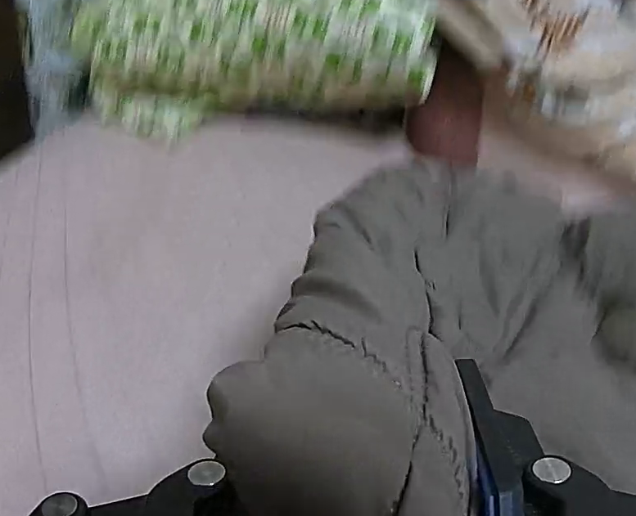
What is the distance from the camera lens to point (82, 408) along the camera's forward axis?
0.932 feet

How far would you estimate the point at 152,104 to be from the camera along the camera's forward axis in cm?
66.6

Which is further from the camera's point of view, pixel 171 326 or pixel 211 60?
pixel 211 60

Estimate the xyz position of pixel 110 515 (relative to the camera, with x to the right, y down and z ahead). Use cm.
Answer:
(-3.6, 4.2, 7.1)

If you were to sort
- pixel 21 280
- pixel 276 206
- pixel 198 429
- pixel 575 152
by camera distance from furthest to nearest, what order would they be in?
pixel 575 152 → pixel 276 206 → pixel 21 280 → pixel 198 429

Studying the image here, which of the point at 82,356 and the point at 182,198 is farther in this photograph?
the point at 182,198

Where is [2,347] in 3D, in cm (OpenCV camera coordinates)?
(-24.1, 6.8, 32.4)

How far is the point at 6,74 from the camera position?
858 mm

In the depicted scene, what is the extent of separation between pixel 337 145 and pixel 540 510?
1.995 ft

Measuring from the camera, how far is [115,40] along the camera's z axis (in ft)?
2.02

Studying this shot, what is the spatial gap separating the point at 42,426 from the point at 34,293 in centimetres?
14.9

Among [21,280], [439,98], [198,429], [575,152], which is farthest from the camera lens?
[439,98]

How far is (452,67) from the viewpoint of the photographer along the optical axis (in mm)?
596

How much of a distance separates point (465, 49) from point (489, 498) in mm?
578

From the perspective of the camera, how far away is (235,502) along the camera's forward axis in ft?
0.25

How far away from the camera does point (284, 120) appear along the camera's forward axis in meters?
0.70

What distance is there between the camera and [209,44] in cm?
58.5

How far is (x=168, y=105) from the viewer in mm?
660

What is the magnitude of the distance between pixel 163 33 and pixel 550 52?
50.1 cm

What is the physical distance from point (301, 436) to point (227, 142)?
1.988 ft

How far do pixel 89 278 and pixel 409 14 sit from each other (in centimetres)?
43.7

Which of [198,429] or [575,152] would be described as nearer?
[198,429]

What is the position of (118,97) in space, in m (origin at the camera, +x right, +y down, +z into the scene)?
(-0.300, -0.231, 0.678)
